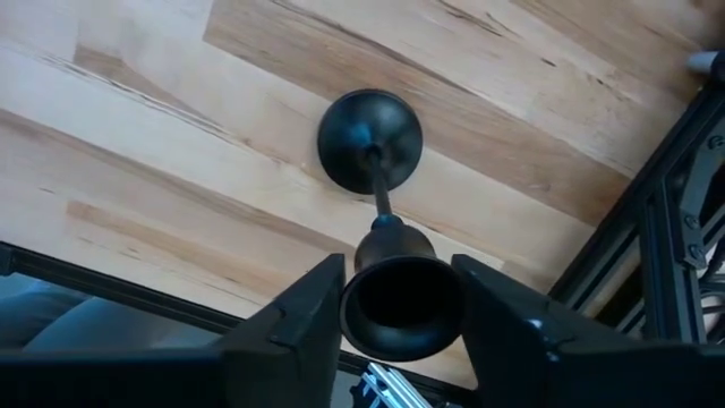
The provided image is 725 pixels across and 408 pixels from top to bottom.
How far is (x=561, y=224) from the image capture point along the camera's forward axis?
28.0cm

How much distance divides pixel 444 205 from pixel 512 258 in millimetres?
75

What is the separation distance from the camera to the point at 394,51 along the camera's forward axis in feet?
0.737

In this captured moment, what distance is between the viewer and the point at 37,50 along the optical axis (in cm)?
21.1

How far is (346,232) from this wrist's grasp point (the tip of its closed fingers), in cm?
16.3

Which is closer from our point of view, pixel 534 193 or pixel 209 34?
pixel 209 34

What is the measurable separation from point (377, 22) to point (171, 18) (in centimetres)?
12.0

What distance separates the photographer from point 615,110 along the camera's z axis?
0.248 metres

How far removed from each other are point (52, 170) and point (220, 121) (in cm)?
11.7

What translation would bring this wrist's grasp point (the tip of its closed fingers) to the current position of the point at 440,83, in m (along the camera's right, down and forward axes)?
(0.034, -0.096, 0.125)

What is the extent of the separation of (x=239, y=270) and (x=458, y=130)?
188mm

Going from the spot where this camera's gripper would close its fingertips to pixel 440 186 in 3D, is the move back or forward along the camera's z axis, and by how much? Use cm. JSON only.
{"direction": "forward", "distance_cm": 15.2}

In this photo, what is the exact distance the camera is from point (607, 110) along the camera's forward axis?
0.248 meters

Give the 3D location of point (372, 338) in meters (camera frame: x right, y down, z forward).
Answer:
(0.001, 0.035, 0.095)

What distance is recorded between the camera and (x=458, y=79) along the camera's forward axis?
0.766 feet

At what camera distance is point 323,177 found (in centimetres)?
25.2

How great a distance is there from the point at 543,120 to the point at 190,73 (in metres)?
0.229

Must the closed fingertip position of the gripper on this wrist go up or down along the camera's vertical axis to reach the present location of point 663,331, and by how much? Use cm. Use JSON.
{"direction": "down", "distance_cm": 5.7}

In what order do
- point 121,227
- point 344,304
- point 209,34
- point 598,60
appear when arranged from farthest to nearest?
point 121,227
point 598,60
point 209,34
point 344,304

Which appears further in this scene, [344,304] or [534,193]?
[534,193]

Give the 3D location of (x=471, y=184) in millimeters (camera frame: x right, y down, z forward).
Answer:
(73, -14, 262)

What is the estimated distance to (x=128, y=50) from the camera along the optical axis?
0.215 m

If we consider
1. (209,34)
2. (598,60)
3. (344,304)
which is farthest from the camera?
(598,60)

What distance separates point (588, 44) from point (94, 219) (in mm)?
349

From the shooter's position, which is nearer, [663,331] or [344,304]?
[344,304]

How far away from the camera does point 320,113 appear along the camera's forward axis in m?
0.236

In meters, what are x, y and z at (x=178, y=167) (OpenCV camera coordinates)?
(-0.127, -0.025, 0.243)
